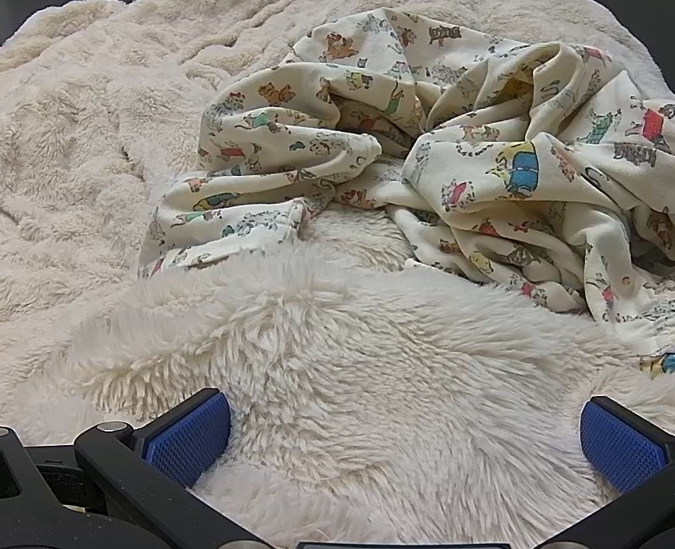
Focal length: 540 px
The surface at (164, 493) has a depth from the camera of 77 mm.
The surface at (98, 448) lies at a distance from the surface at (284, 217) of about 158 mm.
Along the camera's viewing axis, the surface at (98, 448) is 89 mm out.
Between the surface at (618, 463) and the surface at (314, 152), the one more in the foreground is the surface at (618, 463).
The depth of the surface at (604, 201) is 192 mm.
